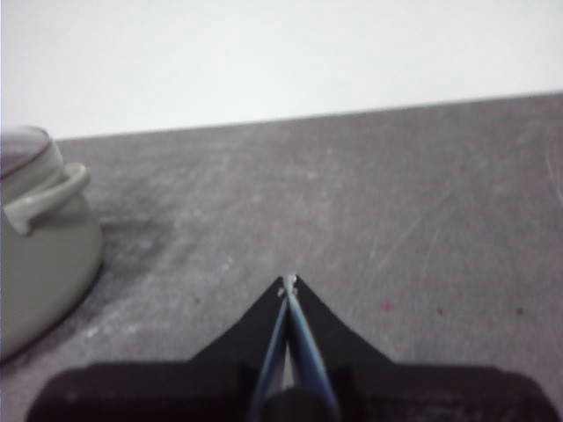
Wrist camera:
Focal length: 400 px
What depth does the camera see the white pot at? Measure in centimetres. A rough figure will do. approx. 31cm
